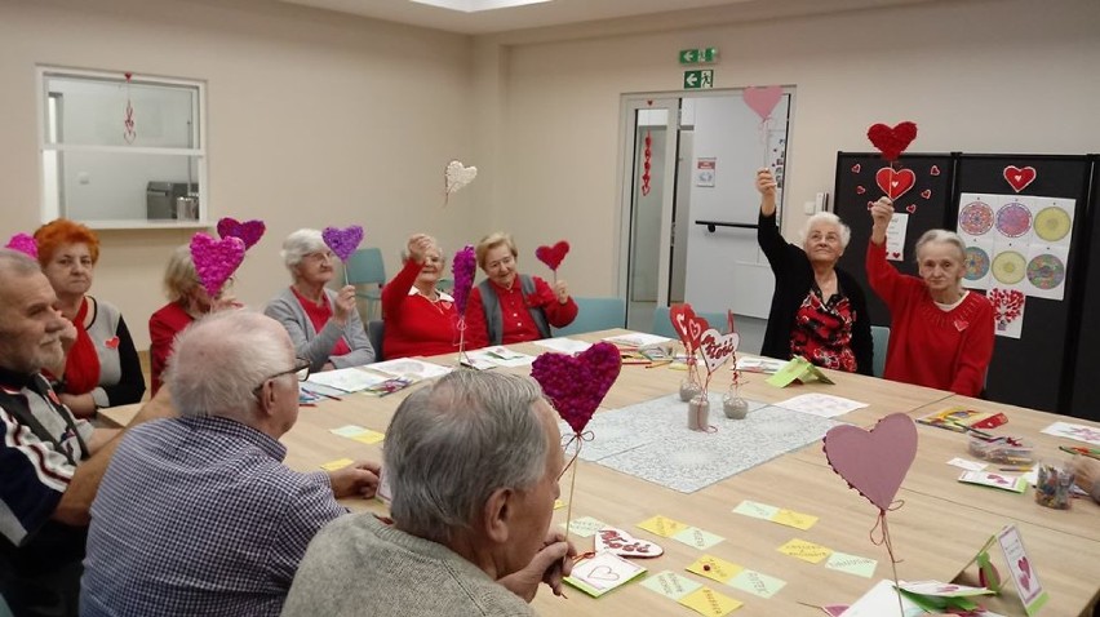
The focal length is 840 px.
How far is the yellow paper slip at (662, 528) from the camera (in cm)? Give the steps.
Opposite edges: (637, 526), (688, 526)
Physical span ~ 12.0 cm
Span in pixels = 688 - 637 = 51 px
Distance from the camera = focal length * physical span / span in pixels = 840 * 12.0 / 51 = 197.6 cm
